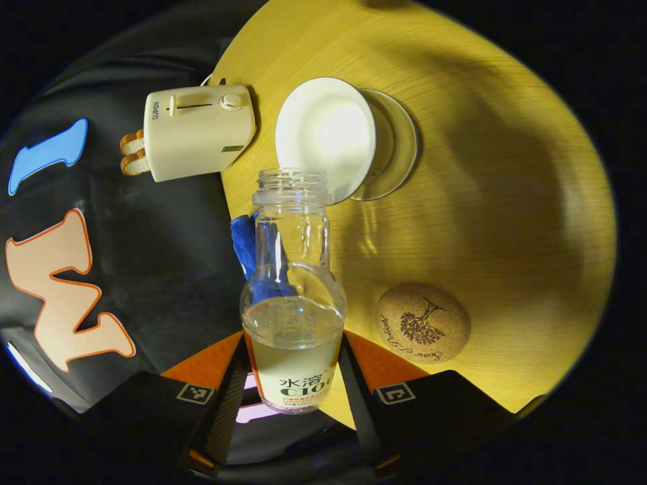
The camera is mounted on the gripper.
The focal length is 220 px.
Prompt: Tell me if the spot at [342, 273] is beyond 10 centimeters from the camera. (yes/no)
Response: yes

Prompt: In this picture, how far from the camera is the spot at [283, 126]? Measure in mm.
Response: The depth is 152 millimeters.

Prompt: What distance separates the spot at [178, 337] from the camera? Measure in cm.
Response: The camera is 34.4 centimeters from the spot at [178, 337].

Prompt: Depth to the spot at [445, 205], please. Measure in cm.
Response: I'd say 13.2 centimeters.

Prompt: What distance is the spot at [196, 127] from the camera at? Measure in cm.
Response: Its depth is about 19.8 centimeters.

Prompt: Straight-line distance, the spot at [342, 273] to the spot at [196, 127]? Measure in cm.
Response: That's roughly 26.9 centimeters.

